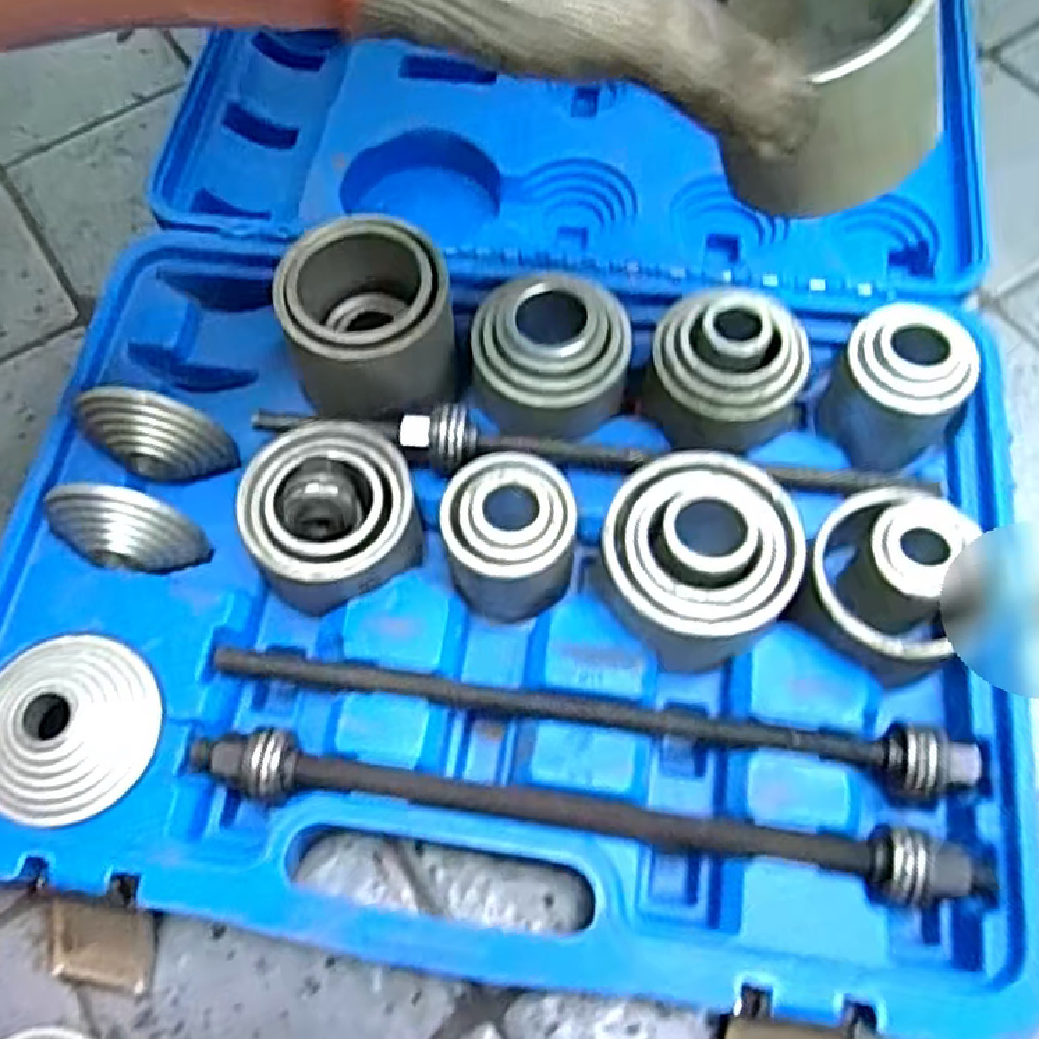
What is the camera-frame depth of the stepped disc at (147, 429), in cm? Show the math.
Edges: (73, 409), (239, 464)
True size parallel to the image plane: about 8.8 cm
Size in the image = sqrt((239 - 73)^2 + (464 - 409)^2) = 175 px
Focal length: about 930 px
Distance from the camera = focal length * true size / size in the image = 930 * 8.8 / 175 = 46.8 cm
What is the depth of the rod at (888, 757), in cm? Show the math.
Edges: (215, 666), (986, 777)
True size parallel to the image plane: about 35.1 cm
Size in the image = sqrt((986 - 215)^2 + (777 - 666)^2) = 779 px
Distance from the camera = focal length * true size / size in the image = 930 * 35.1 / 779 = 41.9 cm
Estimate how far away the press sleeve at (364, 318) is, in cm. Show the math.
Edges: (364, 216), (364, 421)
True size parallel to the image plane: about 10.6 cm
Size in the image = 421 - 216 = 205 px
Distance from the camera = focal length * true size / size in the image = 930 * 10.6 / 205 = 48.1 cm
